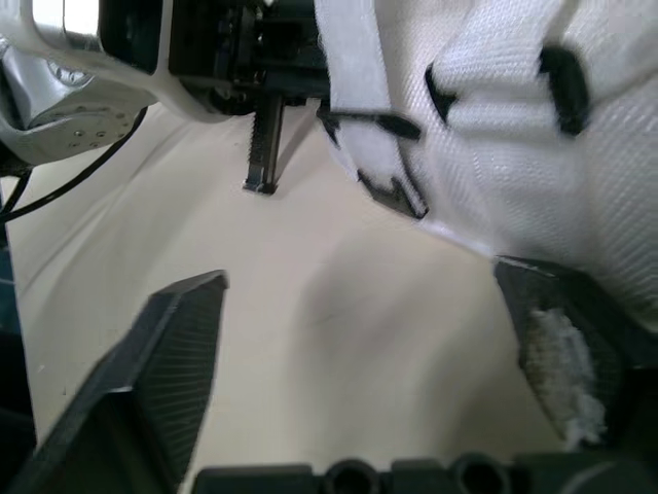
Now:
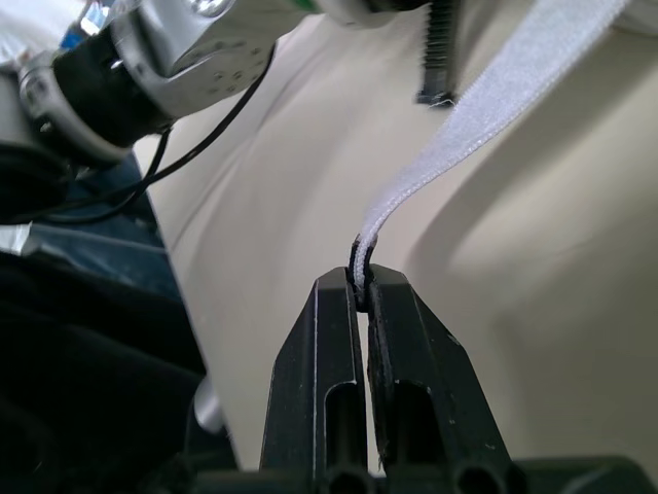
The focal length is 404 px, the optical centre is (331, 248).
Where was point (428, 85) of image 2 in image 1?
[250, 176]
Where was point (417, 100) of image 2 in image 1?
[244, 186]
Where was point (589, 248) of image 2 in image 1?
[322, 319]
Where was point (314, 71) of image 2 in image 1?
[179, 140]
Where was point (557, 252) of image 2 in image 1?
[305, 321]
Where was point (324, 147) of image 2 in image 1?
[173, 212]
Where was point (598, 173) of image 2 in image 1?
[338, 265]
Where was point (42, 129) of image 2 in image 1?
out of view
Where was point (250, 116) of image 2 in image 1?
[119, 170]
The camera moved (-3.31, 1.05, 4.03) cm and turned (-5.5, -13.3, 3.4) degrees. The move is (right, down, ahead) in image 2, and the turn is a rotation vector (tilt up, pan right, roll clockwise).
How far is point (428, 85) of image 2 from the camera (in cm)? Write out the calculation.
In image 1: (250, 176)
Lens distortion: small
Without the rotation = (250, 176) rotated by (5.5, 13.3, -3.4) degrees = (339, 139)
Shift in x = 339 - 428 = -89 px
Pixels from centre = 339 - 331 = 8 px
Depth = (focal length * move right - pixels from centre * move ahead) / shift = (404 * (-3.31) - 8 * 4.03) / (-89) = (-1337.24 - 32.24) / (-89) = -1369.48 / (-89) = 15.4 cm
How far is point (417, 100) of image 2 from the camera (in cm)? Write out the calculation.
In image 1: (244, 186)
Lens distortion: small
Without the rotation = (244, 186) rotated by (5.5, 13.3, -3.4) degrees = (334, 150)
Shift in x = 334 - 417 = -83 px
Pixels from centre = 334 - 331 = 3 px
Depth = (focal length * move right - pixels from centre * move ahead) / shift = (404 * (-3.31) - 3 * 4.03) / (-83) = (-1337.24 - 12.09) / (-83) = -1349.33 / (-83) = 16.3 cm
